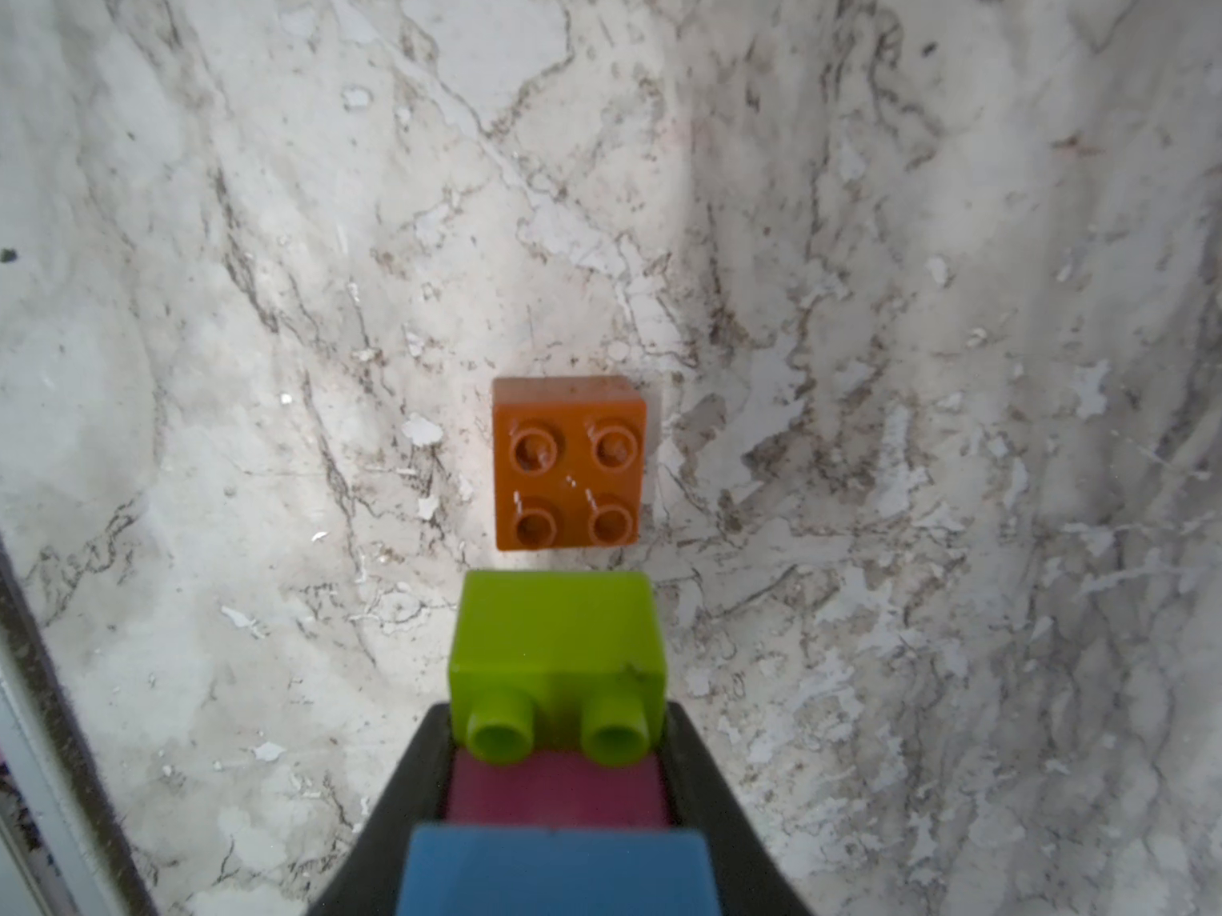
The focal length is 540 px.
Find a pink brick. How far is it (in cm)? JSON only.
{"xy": [555, 790], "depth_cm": 7.1}
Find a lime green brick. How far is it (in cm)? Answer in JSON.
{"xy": [555, 674], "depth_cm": 7.2}
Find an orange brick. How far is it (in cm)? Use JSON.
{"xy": [571, 421], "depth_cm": 10.8}
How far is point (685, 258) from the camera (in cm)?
12.0
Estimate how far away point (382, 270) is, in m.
0.115
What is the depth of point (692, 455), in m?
0.136
